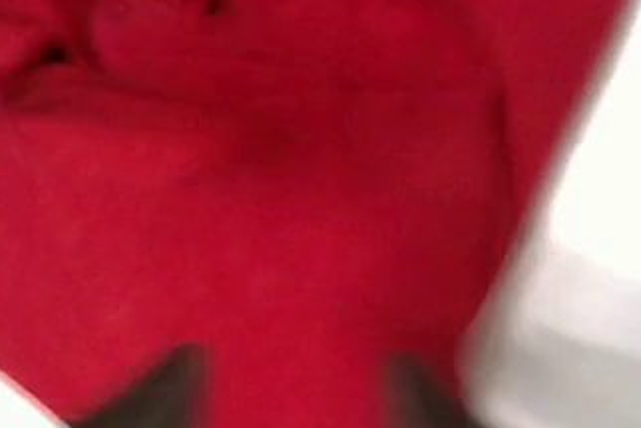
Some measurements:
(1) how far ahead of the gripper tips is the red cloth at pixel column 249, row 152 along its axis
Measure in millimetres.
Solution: 74
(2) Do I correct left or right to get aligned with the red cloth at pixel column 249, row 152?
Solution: left
